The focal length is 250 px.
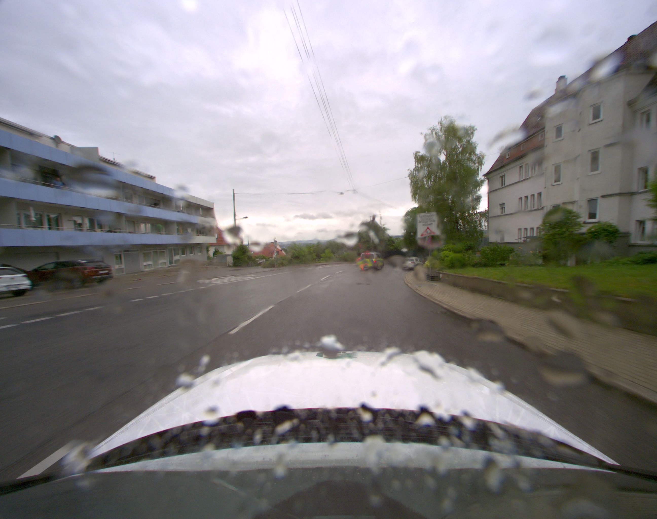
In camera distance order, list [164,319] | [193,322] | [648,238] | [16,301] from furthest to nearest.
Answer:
[648,238] → [16,301] → [164,319] → [193,322]

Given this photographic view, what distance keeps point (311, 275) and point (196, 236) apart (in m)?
22.3

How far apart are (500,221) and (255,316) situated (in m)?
29.5

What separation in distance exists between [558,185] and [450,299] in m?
17.2

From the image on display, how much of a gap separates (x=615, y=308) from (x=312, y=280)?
14.1 metres

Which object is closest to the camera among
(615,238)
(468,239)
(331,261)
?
(615,238)

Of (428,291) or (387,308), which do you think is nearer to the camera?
(387,308)

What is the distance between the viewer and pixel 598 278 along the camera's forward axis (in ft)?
18.2

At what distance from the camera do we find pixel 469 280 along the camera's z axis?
31.9ft

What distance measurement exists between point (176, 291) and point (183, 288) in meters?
0.85

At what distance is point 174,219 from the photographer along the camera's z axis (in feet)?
95.9

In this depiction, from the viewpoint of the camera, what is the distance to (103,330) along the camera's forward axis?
5432 mm

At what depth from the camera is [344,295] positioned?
33.3ft

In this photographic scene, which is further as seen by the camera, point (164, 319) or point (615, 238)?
point (615, 238)

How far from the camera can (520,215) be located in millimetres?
23876

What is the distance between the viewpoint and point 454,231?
30781 millimetres

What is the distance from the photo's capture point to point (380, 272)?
2603cm

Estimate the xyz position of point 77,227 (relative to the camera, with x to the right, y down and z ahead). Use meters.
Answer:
(-20.52, -2.43, 19.73)

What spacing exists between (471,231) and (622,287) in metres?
32.2

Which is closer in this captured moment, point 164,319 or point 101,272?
point 164,319

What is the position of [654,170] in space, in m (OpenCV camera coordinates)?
(9.25, -2.48, 7.07)

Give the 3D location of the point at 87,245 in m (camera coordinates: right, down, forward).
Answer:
(-18.42, -0.94, 18.45)

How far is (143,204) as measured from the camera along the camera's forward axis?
26520 mm
